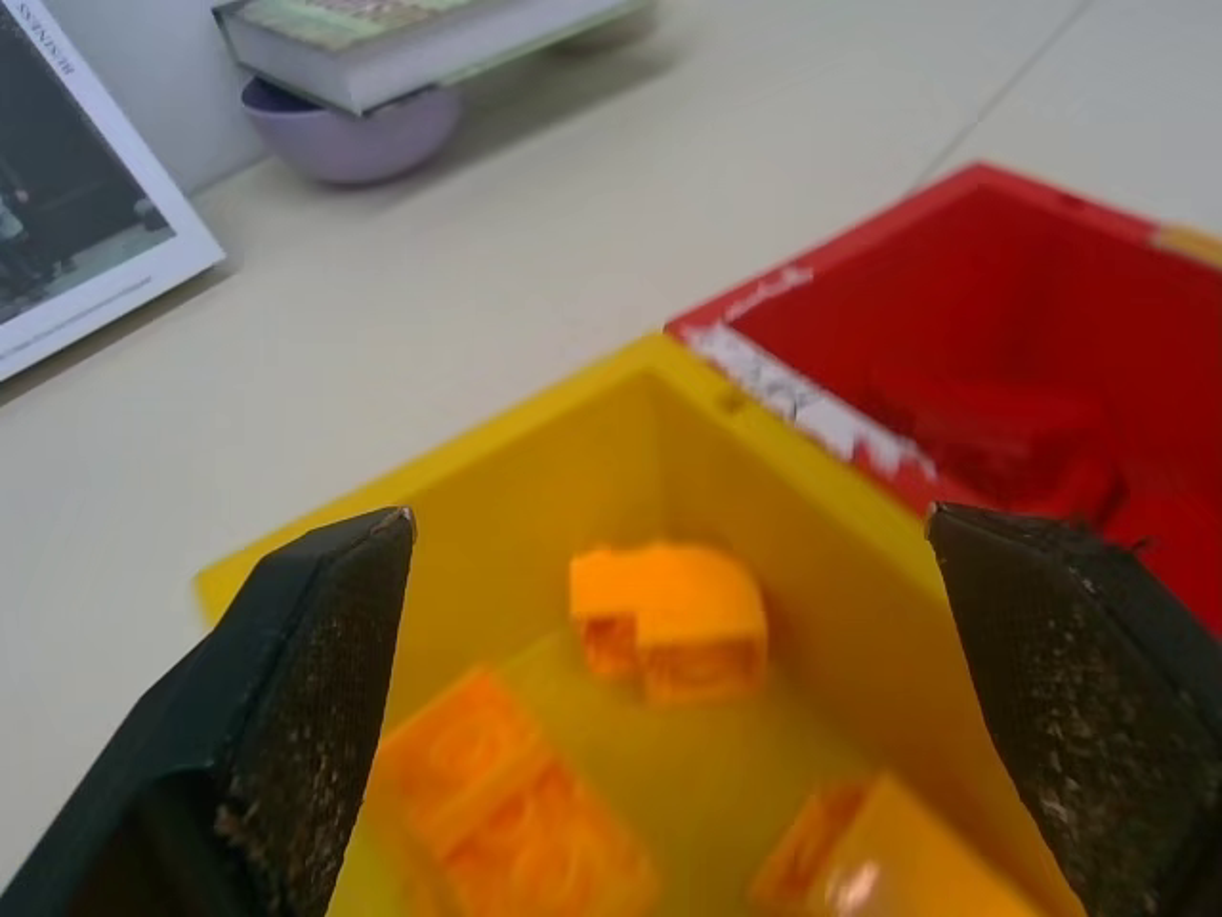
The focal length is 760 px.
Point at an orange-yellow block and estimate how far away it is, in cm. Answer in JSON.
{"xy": [669, 618], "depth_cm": 17.9}
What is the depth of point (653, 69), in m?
0.50
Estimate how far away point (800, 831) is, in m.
0.15
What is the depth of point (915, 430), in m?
0.22
